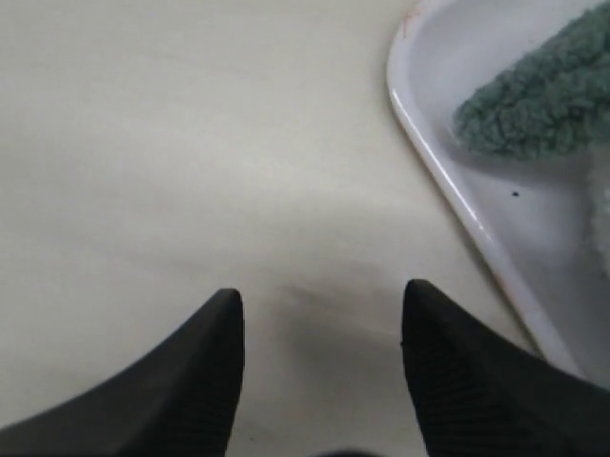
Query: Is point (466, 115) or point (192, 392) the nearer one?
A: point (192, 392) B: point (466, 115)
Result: A
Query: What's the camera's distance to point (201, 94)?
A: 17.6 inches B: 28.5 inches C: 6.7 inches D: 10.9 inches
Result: C
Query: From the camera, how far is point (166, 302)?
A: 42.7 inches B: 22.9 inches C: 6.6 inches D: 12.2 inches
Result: C
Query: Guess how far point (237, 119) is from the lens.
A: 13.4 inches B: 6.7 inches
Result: B
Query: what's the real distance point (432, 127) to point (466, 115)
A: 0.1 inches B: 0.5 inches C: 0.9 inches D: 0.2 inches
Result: C
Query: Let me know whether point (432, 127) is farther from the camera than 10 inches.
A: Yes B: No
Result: B
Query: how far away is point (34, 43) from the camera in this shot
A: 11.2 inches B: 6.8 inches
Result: B
